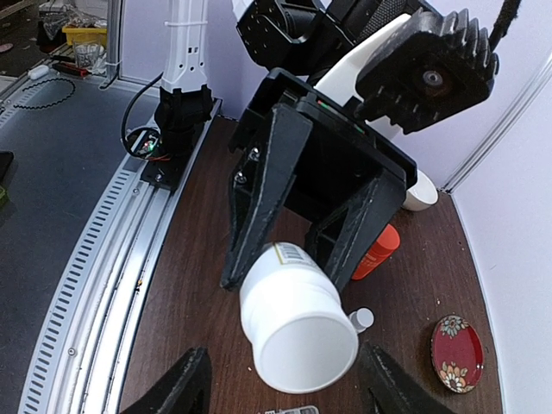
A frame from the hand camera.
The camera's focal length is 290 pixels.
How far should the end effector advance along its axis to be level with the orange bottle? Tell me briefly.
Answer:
The orange bottle: 11.7 in.
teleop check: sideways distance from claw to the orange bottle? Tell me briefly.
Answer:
For the orange bottle: 6.3 in right.
